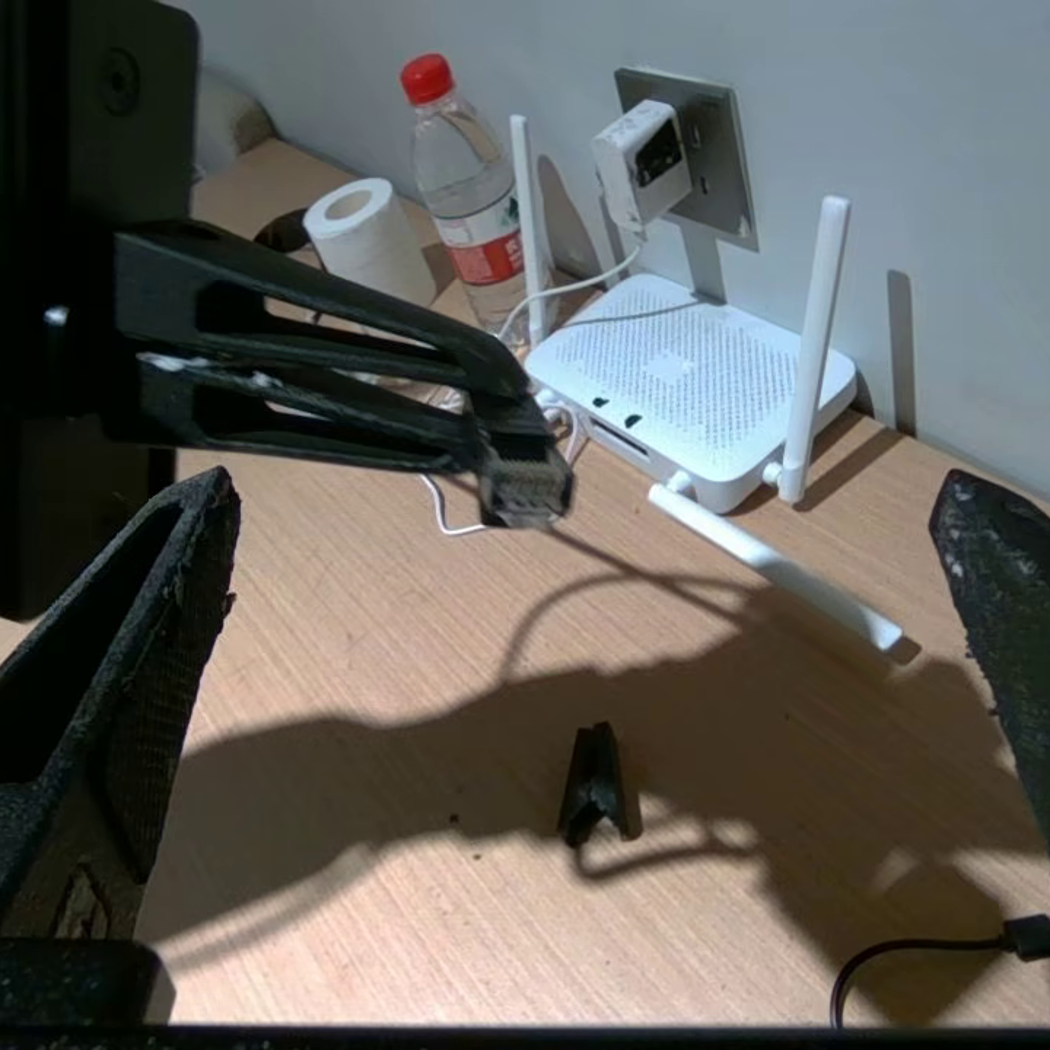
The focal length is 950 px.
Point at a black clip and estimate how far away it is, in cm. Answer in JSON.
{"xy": [595, 789], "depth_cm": 44.2}
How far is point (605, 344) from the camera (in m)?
0.618
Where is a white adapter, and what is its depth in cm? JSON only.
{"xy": [639, 159], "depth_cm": 53.6}
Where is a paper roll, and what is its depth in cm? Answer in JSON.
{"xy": [366, 232], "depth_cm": 75.9}
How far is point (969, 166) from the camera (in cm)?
41.1
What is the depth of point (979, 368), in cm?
48.0
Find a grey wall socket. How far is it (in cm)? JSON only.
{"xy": [710, 165], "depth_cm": 54.4}
